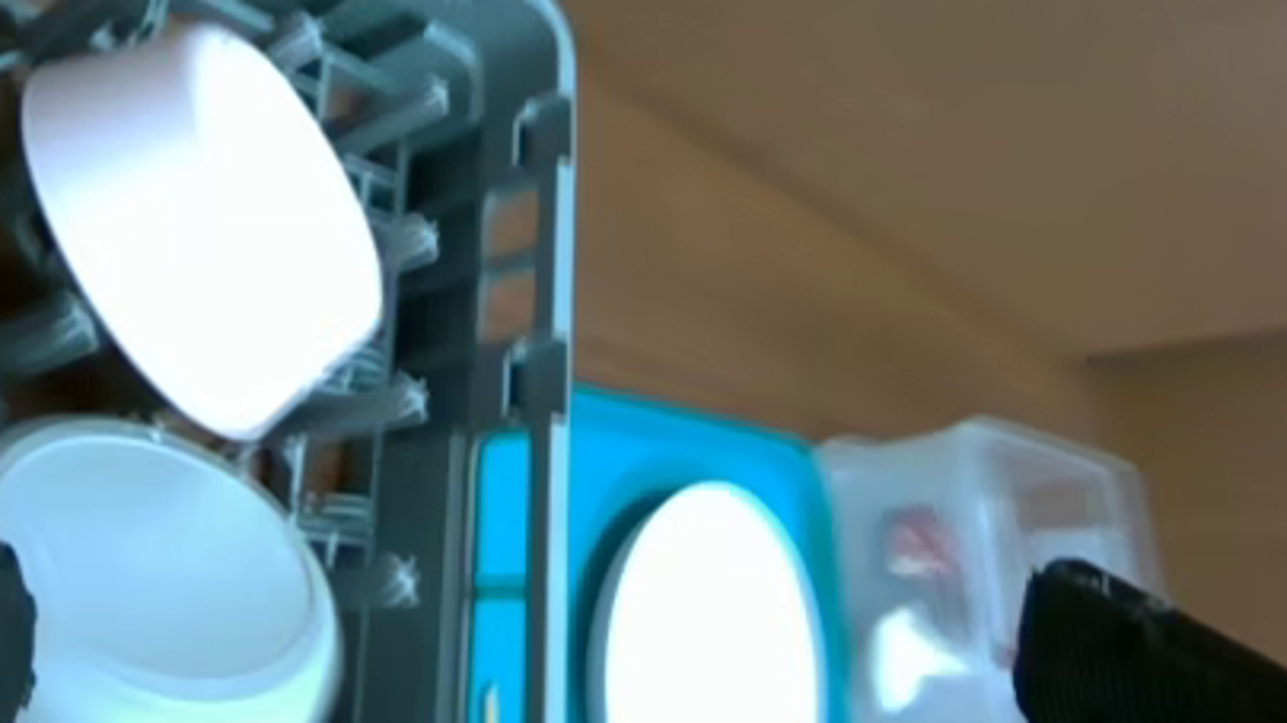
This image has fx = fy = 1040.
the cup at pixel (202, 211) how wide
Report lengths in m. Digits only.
0.077
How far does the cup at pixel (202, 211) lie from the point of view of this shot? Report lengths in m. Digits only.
0.251
